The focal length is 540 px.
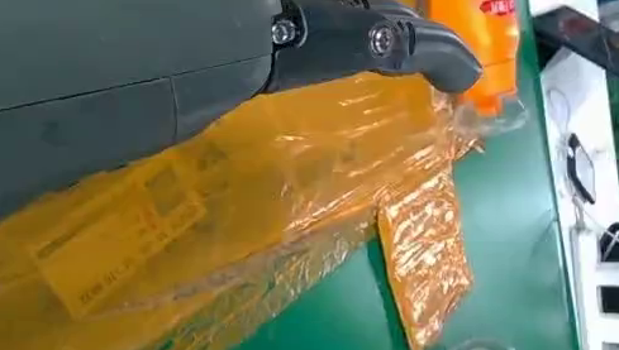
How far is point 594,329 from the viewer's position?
80.9 centimetres

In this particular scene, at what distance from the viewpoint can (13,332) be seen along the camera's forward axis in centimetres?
19.3

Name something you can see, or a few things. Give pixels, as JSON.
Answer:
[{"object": "sheet", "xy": [214, 212]}]

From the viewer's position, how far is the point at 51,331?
0.203 metres

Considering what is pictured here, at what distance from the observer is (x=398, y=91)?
42.2 cm

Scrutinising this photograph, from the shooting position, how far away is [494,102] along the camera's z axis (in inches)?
17.85

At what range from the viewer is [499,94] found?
44.8cm

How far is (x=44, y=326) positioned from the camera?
20.2 cm
